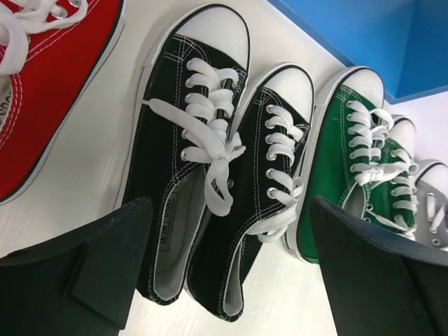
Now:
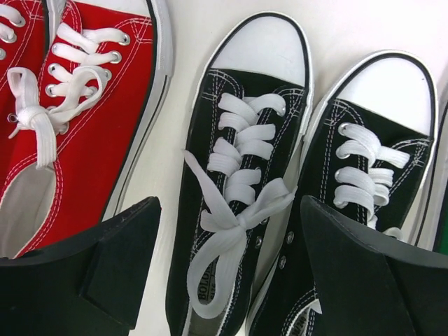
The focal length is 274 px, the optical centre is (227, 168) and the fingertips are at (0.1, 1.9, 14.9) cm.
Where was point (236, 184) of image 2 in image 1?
[218, 129]
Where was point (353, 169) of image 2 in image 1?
[280, 134]
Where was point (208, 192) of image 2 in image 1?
[201, 131]
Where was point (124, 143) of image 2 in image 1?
[81, 79]
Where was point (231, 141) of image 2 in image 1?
[206, 97]
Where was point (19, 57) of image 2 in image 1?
out of view
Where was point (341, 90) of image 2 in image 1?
[267, 82]
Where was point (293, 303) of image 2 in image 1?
[239, 227]
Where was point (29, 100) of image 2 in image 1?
out of view
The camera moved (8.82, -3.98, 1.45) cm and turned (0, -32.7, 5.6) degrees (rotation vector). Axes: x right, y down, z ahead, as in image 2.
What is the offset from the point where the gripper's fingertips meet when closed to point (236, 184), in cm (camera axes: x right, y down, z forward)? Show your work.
Same point in image 1: (218, 129)
Lens distortion: small
Corrected for the turn = (218, 129) rotated by (0, 32.7, -5.6) degrees = (385, 115)
Disparity in x = 385 - 236 = 149 px
Pixels from centre = 385 - 227 = 158 px
Depth = (focal length * move right - pixels from centre * move ahead) / disparity = (274 * 8.82 - 158 * 1.45) / 149 = (2416.68 - 229.1) / 149 = 2187.58 / 149 = 14.7 cm
Right of the camera = (x - centre x) * depth / focal length = (236 - 227) * 14.7 / 274 = 0.5 cm
Down from the camera = (y - centre y) * depth / focal length = (184 - 168) * 14.7 / 274 = 0.9 cm
From the fingertips = (right, down, depth) - fingertips = (0.5, 0.9, 14.7) - (0.1, 1.9, 14.9) = (0.4, -1.0, -0.2) cm
Between the fingers? maybe
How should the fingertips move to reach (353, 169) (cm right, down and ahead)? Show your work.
Same point in image 1: (280, 134)
Lens distortion: small
Corrected for the turn = (280, 134) rotated by (0, 32.7, -5.6) degrees = (482, 106)
Disparity in x = 482 - 353 = 129 px
Pixels from centre = 482 - 227 = 255 px
Depth = (focal length * move right - pixels from centre * move ahead) / disparity = (274 * 8.82 - 255 * 1.45) / 129 = (2416.68 - 369.75) / 129 = 2046.93 / 129 = 15.9 cm
Right of the camera = (x - centre x) * depth / focal length = (353 - 227) * 15.9 / 274 = 7.3 cm
Down from the camera = (y - centre y) * depth / focal length = (169 - 168) * 15.9 / 274 = 0.1 cm
From the fingertips = (right, down, depth) - fingertips = (7.3, 0.1, 15.9) - (0.1, 1.9, 14.9) = (7.2, -1.8, 1.0) cm
Between the fingers? no
